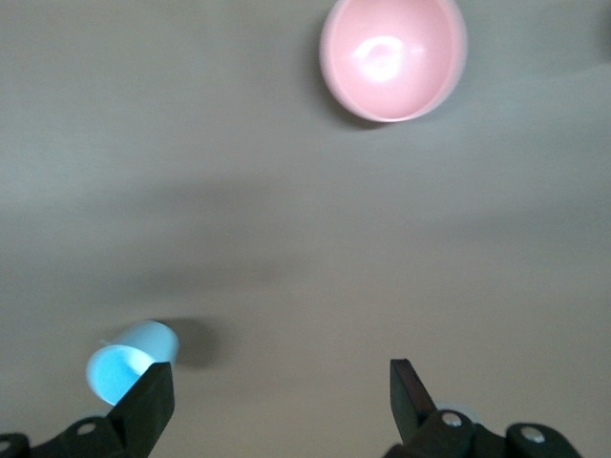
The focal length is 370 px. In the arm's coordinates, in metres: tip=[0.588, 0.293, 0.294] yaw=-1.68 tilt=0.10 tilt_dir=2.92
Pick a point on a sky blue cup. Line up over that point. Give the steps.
Sky blue cup: pixel (117, 364)
Going straight down, the gripper lands at: (298, 228)
Gap right in the picture ≈ -0.211 m
Gap up in the picture ≈ -0.146 m
Picture right, in the arm's axes = (cos(yaw), sin(yaw)) = (cos(-1.68), sin(-1.68)) = (-0.109, -0.994)
Picture up, in the arm's axes = (-sin(yaw), cos(yaw)) = (0.994, -0.109)
Move = gap right * picture right + gap up * picture up = -0.211 * (-0.109, -0.994) + (-0.146) * (0.994, -0.109) = (-0.122, 0.226) m
Target = tip + move = (0.588, 0.293) + (-0.122, 0.226) = (0.466, 0.519) m
Distance to move = sqrt((-0.122)^2 + 0.226^2) = 0.257 m
Lined up before moving (within 0.02 m)? 0.257 >= 0.02, so no
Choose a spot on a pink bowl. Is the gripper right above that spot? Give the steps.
Pink bowl: pixel (393, 54)
Going straight down, the gripper lands at: (298, 228)
Gap right in the picture ≈ 0.106 m
Gap up in the picture ≈ 0.192 m
Picture right, in the arm's axes = (cos(yaw), sin(yaw)) = (cos(-1.68), sin(-1.68)) = (-0.109, -0.994)
Picture up, in the arm's axes = (-sin(yaw), cos(yaw)) = (0.994, -0.109)
Move = gap right * picture right + gap up * picture up = 0.106 * (-0.109, -0.994) + 0.192 * (0.994, -0.109) = (0.179, -0.126) m
Target = tip + move = (0.588, 0.293) + (0.179, -0.126) = (0.767, 0.167) m
Distance to move = sqrt(0.179^2 + (-0.126)^2) = 0.219 m
Lined up (within 0.02 m)? 0.219 >= 0.02, so no
